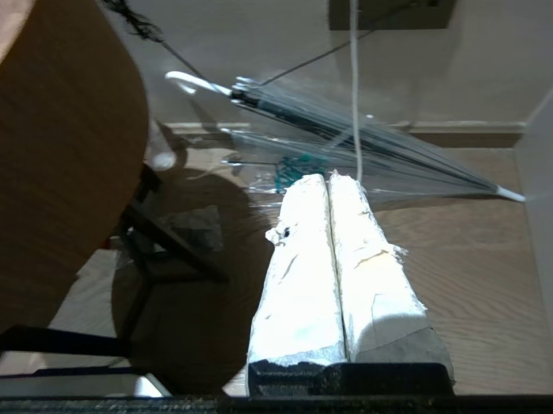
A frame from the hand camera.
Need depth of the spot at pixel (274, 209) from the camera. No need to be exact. 785 mm
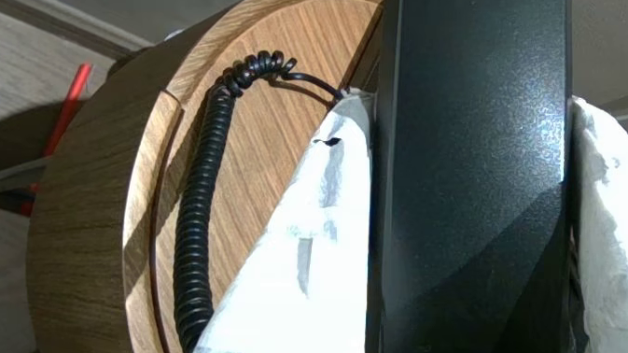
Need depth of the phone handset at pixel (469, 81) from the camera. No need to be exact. 98 mm
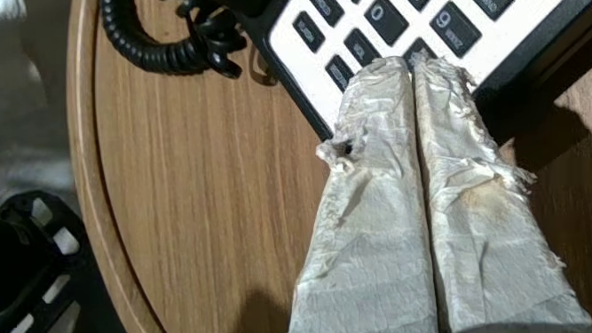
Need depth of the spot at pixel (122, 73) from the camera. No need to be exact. 339 mm
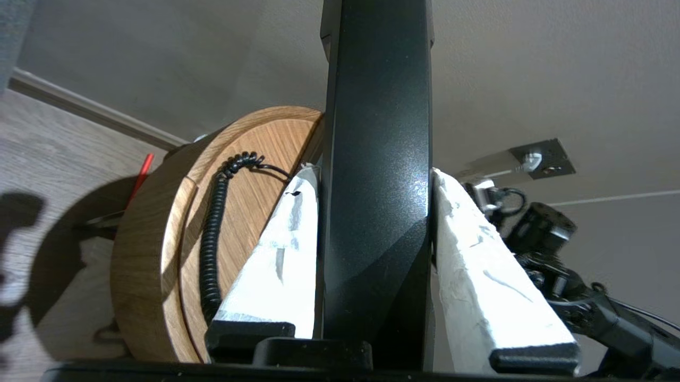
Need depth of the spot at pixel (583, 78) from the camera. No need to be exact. 489 mm
